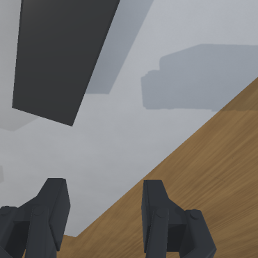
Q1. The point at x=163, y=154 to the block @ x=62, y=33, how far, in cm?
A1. roughly 17 centimetres

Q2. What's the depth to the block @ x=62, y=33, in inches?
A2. roughly 4 inches

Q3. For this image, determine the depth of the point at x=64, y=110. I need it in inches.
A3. roughly 6 inches

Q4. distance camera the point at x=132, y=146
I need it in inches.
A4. roughly 9 inches

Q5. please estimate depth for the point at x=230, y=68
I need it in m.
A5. roughly 0.17 metres

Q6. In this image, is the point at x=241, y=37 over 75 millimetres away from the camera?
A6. yes

